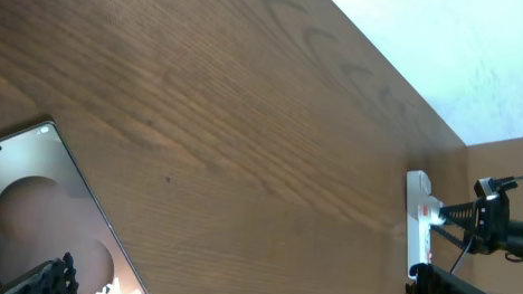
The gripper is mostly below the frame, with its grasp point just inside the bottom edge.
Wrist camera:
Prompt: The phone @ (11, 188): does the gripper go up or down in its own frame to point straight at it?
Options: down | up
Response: down

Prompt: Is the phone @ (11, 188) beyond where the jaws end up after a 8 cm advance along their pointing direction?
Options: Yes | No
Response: Yes

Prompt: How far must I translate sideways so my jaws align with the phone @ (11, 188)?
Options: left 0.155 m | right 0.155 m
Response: left 0.155 m

